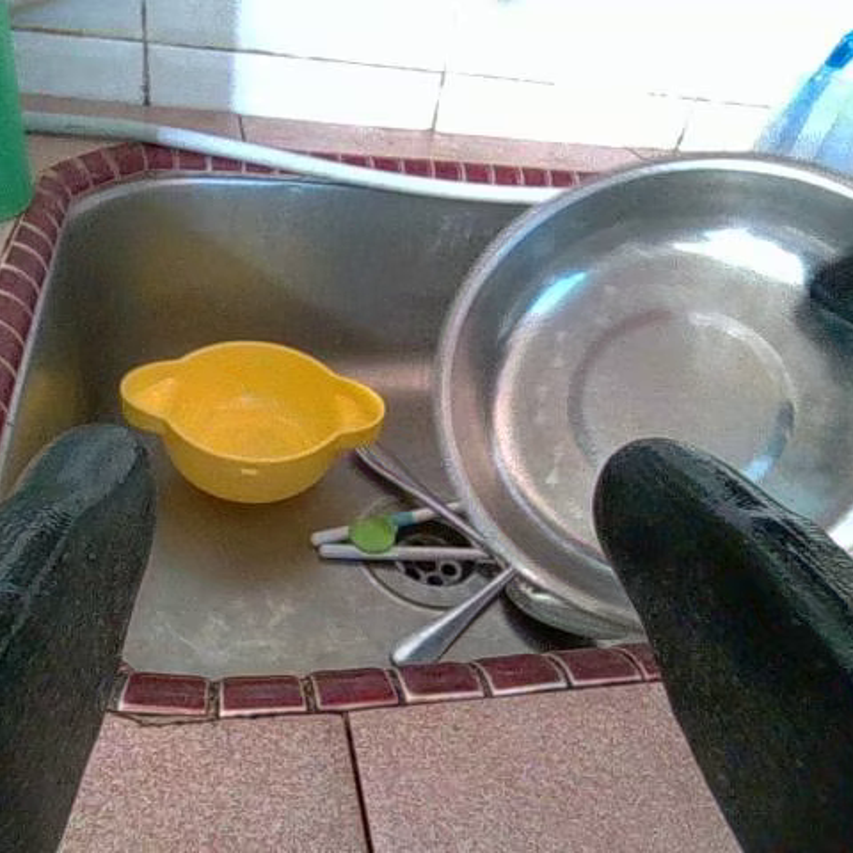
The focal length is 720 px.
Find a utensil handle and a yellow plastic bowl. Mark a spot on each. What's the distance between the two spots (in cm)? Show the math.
Utensil handle: pixel (427, 644), depth: about 35.6 cm
Yellow plastic bowl: pixel (249, 416), depth: about 40.9 cm
Gap across the image: about 14.8 cm
Depth gap = 40.9 - 35.6 = 5.3 cm
Distance = sqrt(gap across the image^2 + depth gap^2) = sqrt(14.8^2 + 5.3^2) = 15.7 cm
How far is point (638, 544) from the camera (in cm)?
9.3
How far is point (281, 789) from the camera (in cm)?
13.3
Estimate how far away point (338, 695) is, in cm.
15.0
